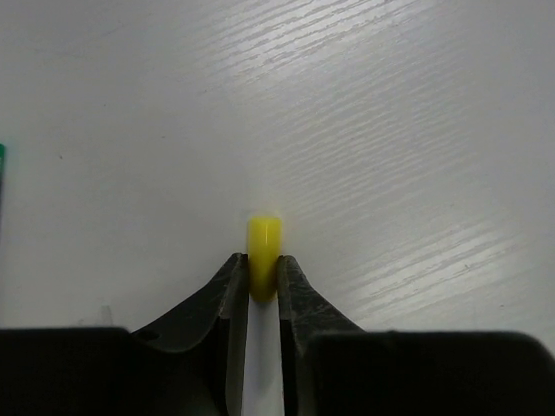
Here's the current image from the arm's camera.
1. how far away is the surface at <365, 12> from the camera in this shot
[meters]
0.143 meters.
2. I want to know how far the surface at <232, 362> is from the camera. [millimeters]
93 millimeters.
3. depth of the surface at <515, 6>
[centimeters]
14.3 centimeters.
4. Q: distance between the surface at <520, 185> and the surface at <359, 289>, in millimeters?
74 millimeters.
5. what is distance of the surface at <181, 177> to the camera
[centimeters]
15.0 centimeters.
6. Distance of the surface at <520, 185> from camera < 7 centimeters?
No.
